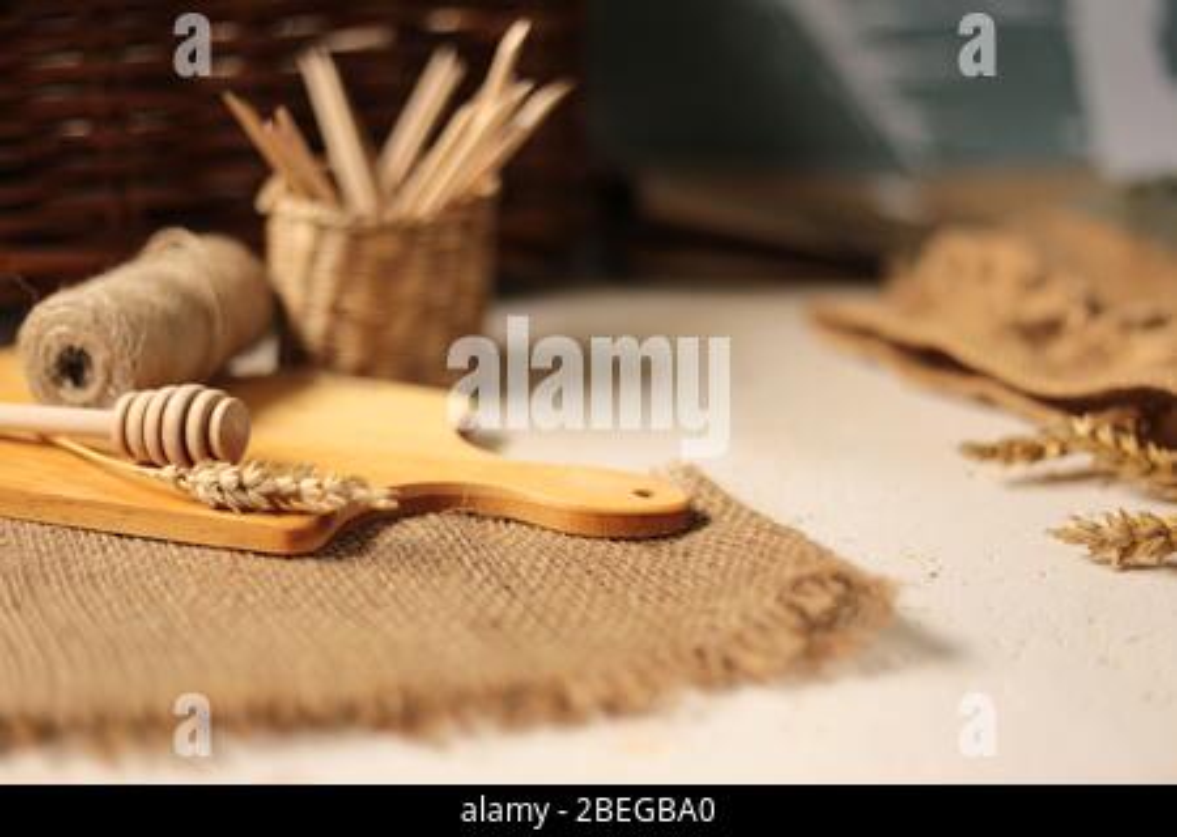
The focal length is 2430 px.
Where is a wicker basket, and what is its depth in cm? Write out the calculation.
Location: (380, 283)
Opposite edges: (270, 270), (487, 296)
Size in pixels = √((487 - 270)² + (296 - 270)²) = 219 px
Physical size ≈ 9.3 cm
Depth = focal length · physical size / size in pixels = 2430 · 9.3 / 219 = 103.2 cm
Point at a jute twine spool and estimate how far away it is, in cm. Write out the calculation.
Location: (147, 320)
Opposite edges: (24, 370), (265, 275)
Size in pixels = √((265 - 24)² + (370 - 275)²) = 259 px
Physical size ≈ 10.3 cm
Depth = focal length · physical size / size in pixels = 2430 · 10.3 / 259 = 96.6 cm
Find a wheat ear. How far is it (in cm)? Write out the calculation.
Location: (252, 485)
Opposite edges: (51, 440), (396, 503)
Size in pixels = √((396 - 51)² + (503 - 440)²) = 351 px
Physical size ≈ 12.5 cm
Depth = focal length · physical size / size in pixels = 2430 · 12.5 / 351 = 86.5 cm
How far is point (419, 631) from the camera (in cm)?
81.7
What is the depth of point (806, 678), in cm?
81.1
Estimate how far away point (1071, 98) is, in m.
1.363
